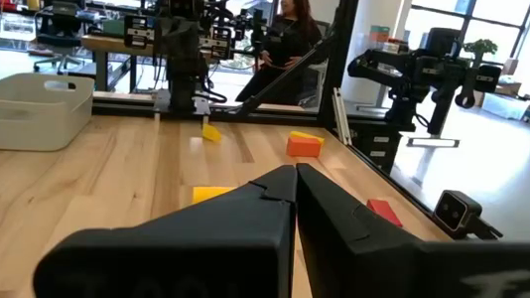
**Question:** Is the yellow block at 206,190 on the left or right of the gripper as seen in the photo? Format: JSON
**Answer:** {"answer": "left"}

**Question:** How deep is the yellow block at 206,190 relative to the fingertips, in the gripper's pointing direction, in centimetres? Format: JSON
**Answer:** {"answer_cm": 27.3}

